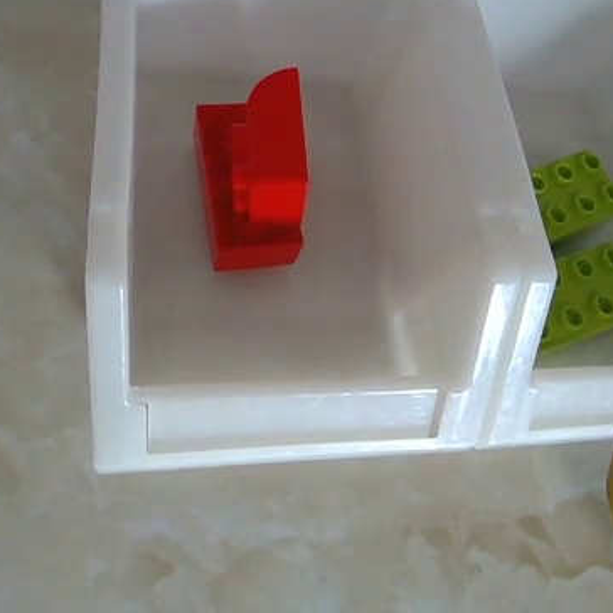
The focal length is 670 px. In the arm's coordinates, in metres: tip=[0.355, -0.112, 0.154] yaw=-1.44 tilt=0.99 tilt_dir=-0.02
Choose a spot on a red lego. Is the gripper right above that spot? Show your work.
Red lego: at (250, 142)
Spot straight below the gripper: (181, 531)
Gap right in the picture ~ 0.008 m
Gap up in the picture ~ 0.115 m
Picture right, in the arm's axes = (cos(yaw), sin(yaw)) = (cos(-1.44), sin(-1.44)) = (0.130, -0.991)
Picture up, in the arm's axes = (-sin(yaw), cos(yaw)) = (0.991, 0.130)
Move = gap right * picture right + gap up * picture up = 0.008 * (0.130, -0.991) + 0.115 * (0.991, 0.130) = (0.115, 0.007) m
New position = tip + move = (0.355, -0.112) + (0.115, 0.007) = (0.470, -0.105) m
Distance to move = sqrt(0.115**2 + 0.007**2) = 0.115 m
Lined up (within 0.02 m)? 0.115 >= 0.02, so no
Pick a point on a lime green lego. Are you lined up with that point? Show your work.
Lime green lego: at (580, 199)
Spot straight below the gripper: (181, 531)
Gap right in the picture ~ 0.153 m
Gap up in the picture ~ 0.126 m
Picture right, in the arm's axes = (cos(yaw), sin(yaw)) = (cos(-1.44), sin(-1.44)) = (0.130, -0.991)
Picture up, in the arm's axes = (-sin(yaw), cos(yaw)) = (0.991, 0.130)
Move = gap right * picture right + gap up * picture up = 0.153 * (0.130, -0.991) + 0.126 * (0.991, 0.130) = (0.145, -0.135) m
New position = tip + move = (0.355, -0.112) + (0.145, -0.135) = (0.500, -0.247) m
Distance to move = sqrt(0.145**2 + (-0.135)**2) = 0.198 m
Lined up (within 0.02 m)? 0.198 >= 0.02, so no
